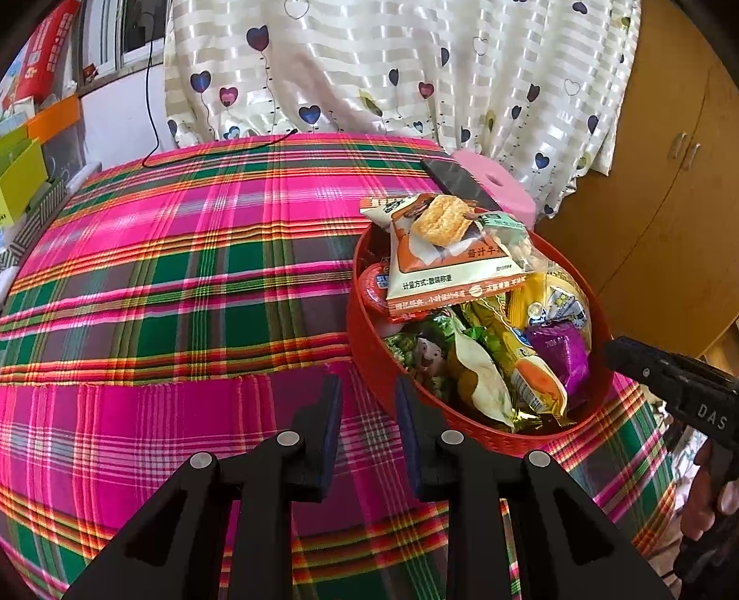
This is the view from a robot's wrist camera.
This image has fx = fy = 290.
deeper of point (354, 302) and point (423, 170):
point (423, 170)
spatial distance point (469, 257) to point (526, 318) (cm):
7.1
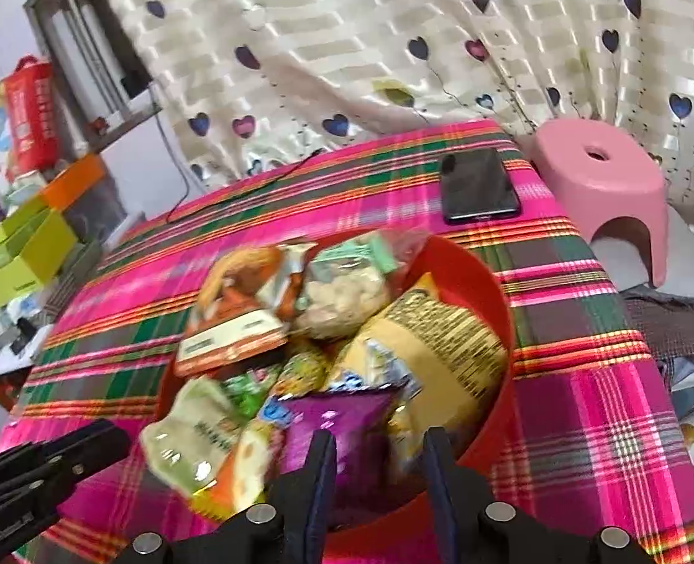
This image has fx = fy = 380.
deeper of point (572, 529) and point (149, 143):
point (149, 143)
spatial distance point (614, 520) to point (149, 143) (cm):
100.4
